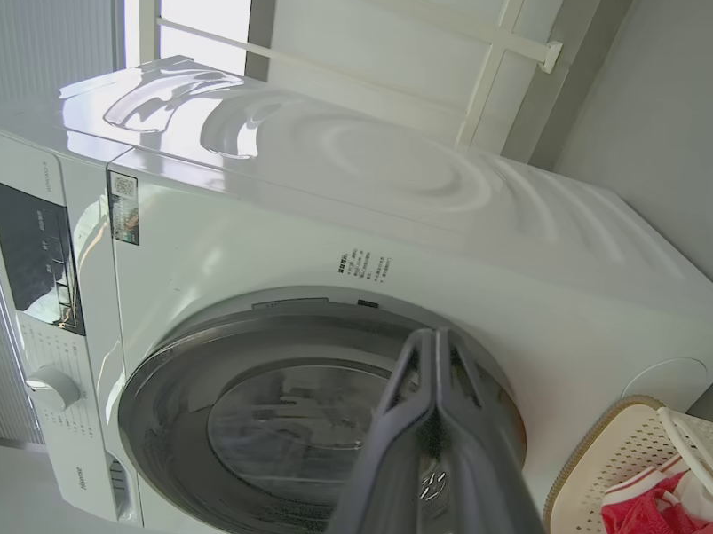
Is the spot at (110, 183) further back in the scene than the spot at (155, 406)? No
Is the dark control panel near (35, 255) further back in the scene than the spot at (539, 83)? No
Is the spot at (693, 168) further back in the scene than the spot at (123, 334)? Yes
